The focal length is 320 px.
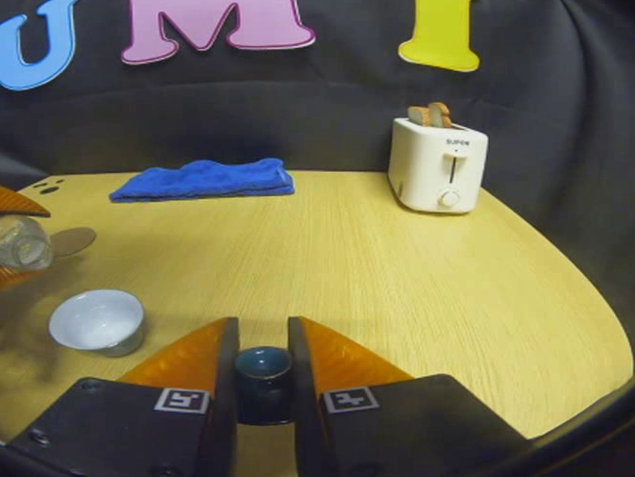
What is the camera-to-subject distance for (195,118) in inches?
22.33

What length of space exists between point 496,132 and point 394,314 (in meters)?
0.575

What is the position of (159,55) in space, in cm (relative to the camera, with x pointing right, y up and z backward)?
(-29.8, 41.3, -44.7)

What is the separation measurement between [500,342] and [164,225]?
19.54 inches

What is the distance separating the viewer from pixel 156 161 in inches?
25.16

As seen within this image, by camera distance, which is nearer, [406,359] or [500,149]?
[406,359]

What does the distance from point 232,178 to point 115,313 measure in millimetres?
426

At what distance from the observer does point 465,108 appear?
0.555 metres

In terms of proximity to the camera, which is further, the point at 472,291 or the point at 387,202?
the point at 387,202

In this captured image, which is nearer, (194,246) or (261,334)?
(261,334)

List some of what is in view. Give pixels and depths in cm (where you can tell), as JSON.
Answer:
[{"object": "dark teacup lid", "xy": [262, 367], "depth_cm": 10.5}, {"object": "tilted bottle", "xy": [15, 240]}, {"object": "white toaster", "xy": [438, 165], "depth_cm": 43.9}, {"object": "wooden table", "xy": [375, 290], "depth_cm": 33.6}, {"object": "folded blue towel", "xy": [204, 178], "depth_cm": 59.9}, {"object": "round brown coaster", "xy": [74, 239], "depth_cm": 38.9}]

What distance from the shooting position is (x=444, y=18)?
0.414 m

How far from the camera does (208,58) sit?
0.470 metres

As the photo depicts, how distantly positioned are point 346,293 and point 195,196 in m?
0.376

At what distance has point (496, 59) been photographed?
464 mm

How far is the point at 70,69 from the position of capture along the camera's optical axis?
1.387 feet

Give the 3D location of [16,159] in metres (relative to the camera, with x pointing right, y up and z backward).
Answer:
(-0.919, 0.260, -0.575)

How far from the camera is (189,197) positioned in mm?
545
